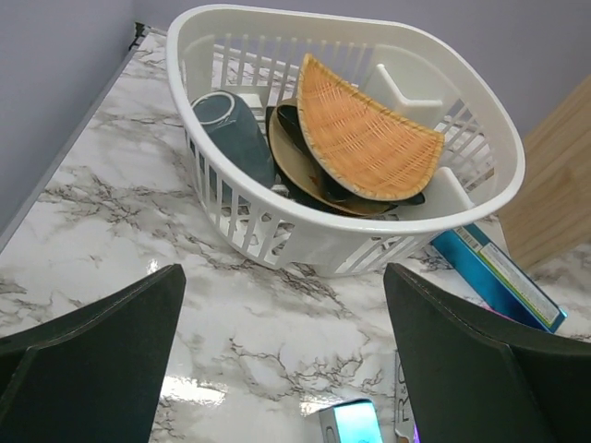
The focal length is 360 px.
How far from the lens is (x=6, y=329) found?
13.02 inches

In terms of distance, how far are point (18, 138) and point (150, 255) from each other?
0.196 metres

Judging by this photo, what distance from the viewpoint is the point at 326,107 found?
49.0 centimetres

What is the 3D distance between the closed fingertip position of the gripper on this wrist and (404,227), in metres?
0.185

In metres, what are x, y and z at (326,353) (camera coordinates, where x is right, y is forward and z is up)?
(0.031, 0.397, -0.140)

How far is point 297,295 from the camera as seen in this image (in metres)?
0.425

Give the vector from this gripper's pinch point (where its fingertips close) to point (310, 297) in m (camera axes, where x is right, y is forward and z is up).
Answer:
(0.022, 0.279, -0.066)

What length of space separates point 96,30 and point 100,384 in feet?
1.939

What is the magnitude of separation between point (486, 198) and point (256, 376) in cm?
32.1

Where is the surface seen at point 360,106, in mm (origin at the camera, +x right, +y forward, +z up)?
(90, 516, 171)

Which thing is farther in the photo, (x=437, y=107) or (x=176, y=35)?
(x=437, y=107)

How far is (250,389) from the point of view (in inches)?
14.07

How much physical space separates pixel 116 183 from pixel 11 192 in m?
0.108

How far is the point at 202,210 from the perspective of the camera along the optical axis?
17.82 inches

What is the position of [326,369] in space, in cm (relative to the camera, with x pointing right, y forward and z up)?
(3.1, 38.7, -15.4)

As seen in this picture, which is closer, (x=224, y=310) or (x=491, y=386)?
(x=491, y=386)

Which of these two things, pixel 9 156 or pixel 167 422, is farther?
pixel 9 156

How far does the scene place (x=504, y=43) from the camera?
61.1cm

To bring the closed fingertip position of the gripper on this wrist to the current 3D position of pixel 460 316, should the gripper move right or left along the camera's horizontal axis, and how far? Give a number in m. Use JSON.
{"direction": "right", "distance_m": 0.046}

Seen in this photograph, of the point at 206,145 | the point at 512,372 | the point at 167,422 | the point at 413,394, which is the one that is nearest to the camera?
the point at 512,372

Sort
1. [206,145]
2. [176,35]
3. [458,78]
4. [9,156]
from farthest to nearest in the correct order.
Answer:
[458,78]
[9,156]
[176,35]
[206,145]

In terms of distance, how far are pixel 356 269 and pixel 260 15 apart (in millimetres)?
327

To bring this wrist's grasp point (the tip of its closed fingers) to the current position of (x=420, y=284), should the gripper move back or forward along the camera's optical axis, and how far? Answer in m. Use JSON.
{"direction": "back", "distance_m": 0.035}

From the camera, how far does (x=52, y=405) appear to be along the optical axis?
0.070m

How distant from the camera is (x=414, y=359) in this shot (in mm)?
114

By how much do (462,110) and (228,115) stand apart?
34.0cm

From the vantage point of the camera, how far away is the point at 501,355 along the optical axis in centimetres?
6.5
